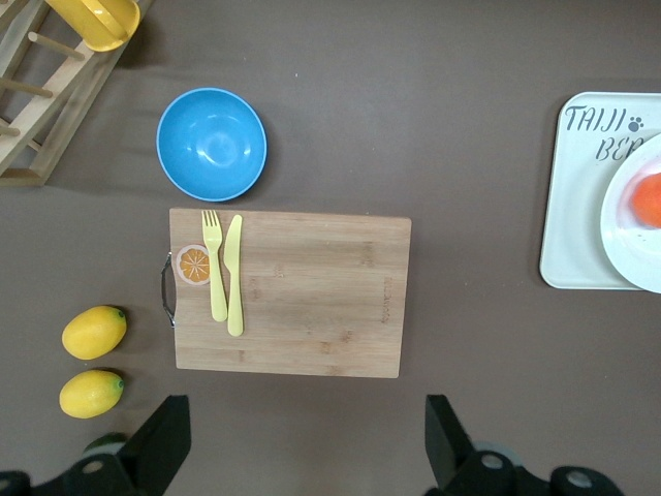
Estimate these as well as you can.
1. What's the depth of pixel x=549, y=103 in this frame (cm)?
Roughly 52.3cm.
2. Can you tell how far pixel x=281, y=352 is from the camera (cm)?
Estimated at 58.2cm.
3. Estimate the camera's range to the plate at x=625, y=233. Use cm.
It's 55.3cm away.
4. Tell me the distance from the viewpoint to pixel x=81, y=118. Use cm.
Pixel x=81, y=118 sits about 52.6cm away.
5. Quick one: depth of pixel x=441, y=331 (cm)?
It's roughly 58.5cm from the lens.
